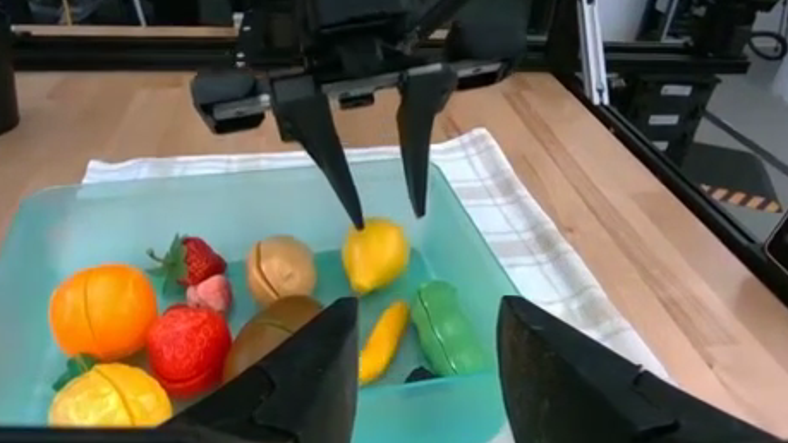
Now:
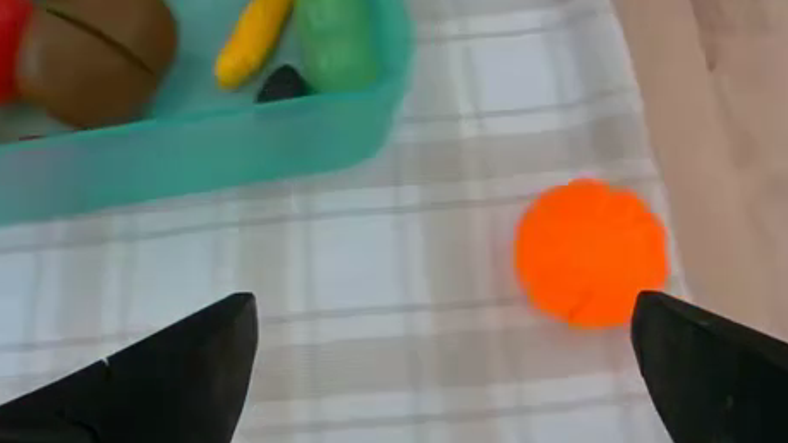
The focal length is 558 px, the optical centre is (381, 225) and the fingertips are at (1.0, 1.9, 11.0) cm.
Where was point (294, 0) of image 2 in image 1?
[409, 323]
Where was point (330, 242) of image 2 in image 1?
out of view
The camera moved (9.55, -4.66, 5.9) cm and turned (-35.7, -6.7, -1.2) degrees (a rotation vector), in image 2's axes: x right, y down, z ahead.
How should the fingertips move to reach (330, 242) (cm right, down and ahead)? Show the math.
In image 1: out of view, so can't triangulate
Depth ≈ 21.9 cm
Right of the camera = (x − centre x) × depth ÷ focal length = (330 − 381) × 21.9 ÷ 558 = -2.0 cm
Down from the camera = (y − centre y) × depth ÷ focal length = (242 − 225) × 21.9 ÷ 558 = 0.7 cm
From the fingertips = (right, down, depth) − fingertips = (-2.0, 0.7, 21.9) − (1.0, 1.9, 11.0) = (-3.0, -1.2, 10.9) cm
Between the fingers? no
